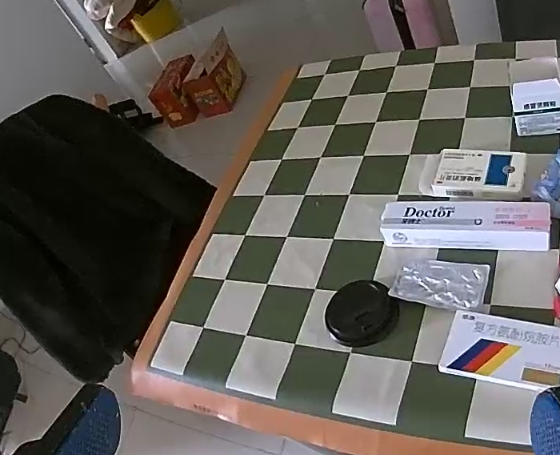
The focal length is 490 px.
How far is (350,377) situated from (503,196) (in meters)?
0.259

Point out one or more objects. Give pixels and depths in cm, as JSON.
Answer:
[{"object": "flat pill box", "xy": [510, 349], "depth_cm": 38.7}, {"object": "checkered table", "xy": [297, 217], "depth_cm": 61.6}, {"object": "black cup lid", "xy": [361, 313], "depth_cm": 47.1}, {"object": "foil blister pack", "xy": [441, 283], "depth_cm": 46.6}, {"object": "black-draped chair", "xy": [73, 217], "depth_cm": 97.3}]

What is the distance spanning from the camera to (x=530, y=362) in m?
0.372

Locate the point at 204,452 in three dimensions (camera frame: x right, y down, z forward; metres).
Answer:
(-0.224, 0.630, 1.283)

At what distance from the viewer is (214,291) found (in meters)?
0.595

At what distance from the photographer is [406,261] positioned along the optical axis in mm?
503

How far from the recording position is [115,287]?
1.010m

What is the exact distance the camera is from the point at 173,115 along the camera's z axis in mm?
2496

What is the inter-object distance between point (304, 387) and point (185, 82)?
213.2cm

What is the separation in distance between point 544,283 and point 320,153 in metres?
0.361

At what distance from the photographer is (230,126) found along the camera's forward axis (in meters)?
2.307

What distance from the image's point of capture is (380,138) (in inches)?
25.48

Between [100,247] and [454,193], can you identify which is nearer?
[454,193]

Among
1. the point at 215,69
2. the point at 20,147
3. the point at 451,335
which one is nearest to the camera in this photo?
the point at 451,335

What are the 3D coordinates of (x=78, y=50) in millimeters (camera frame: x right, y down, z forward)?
(-1223, -1061, 2672)

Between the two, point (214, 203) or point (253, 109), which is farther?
point (253, 109)

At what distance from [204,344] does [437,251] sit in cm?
27.7

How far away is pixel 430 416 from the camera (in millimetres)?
387
